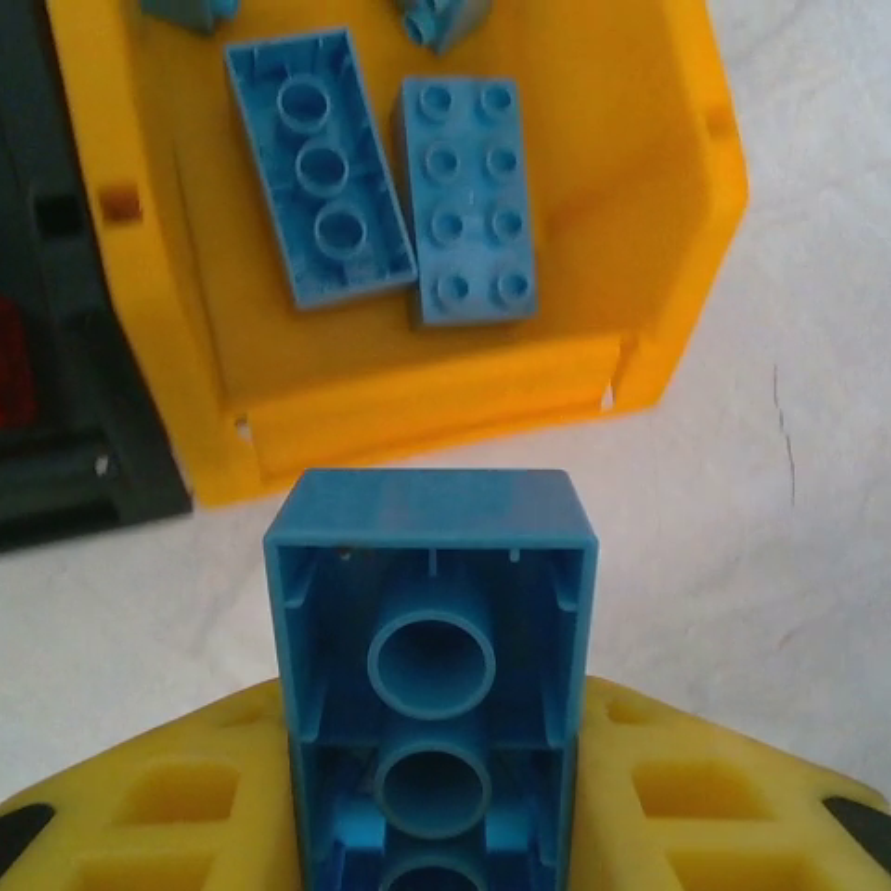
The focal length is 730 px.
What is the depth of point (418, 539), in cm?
7.0
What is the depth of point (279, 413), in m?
0.15
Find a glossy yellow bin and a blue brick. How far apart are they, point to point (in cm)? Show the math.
Glossy yellow bin: pixel (650, 166), depth ≈ 15.7 cm
Blue brick: pixel (457, 125), depth ≈ 18.7 cm
Gap in the image plane ≈ 4.6 cm
Depth gap = 18.7 − 15.7 = 3.0 cm
Distance = √(gap in the image plane² + depth gap²) = √(4.6² + 3.0²) = 5.5 cm
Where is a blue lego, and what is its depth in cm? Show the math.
Position in the image: (299, 84)
Edge pixels: (285, 39), (359, 296)
Span in pixels = √((359 − 285)² + (296 − 39)²) = 267 px
Physical span ≈ 6.4 cm
Distance = focal length × physical span / span in pixels = 730 × 6.4 / 267 = 17.5 cm
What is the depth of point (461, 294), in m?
0.19
